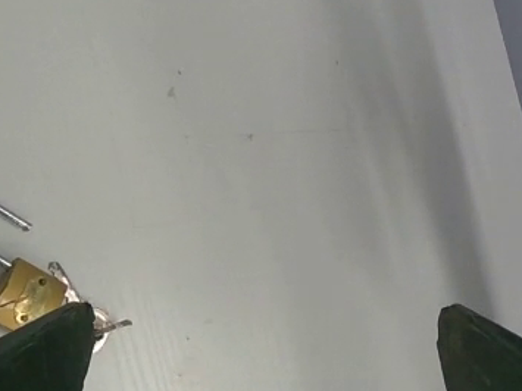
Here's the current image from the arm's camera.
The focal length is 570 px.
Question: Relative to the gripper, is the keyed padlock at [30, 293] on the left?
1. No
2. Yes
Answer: 2

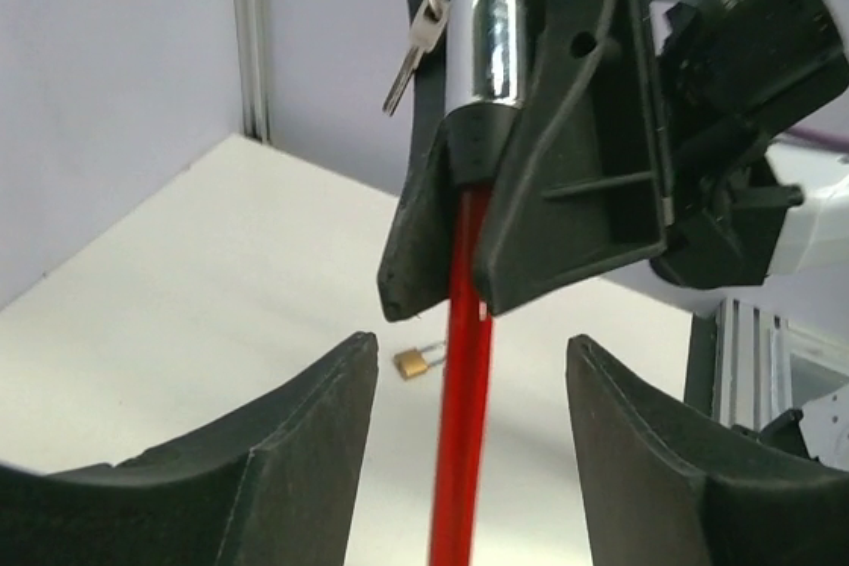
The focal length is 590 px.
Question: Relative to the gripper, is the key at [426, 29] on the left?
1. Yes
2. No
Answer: 1

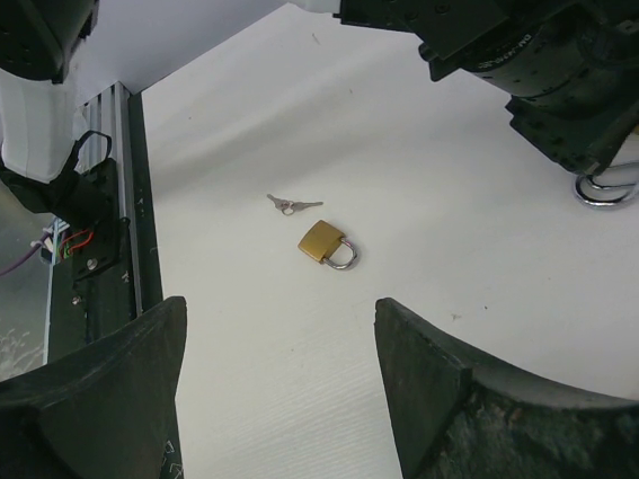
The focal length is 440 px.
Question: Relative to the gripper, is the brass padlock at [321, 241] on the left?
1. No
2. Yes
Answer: 1

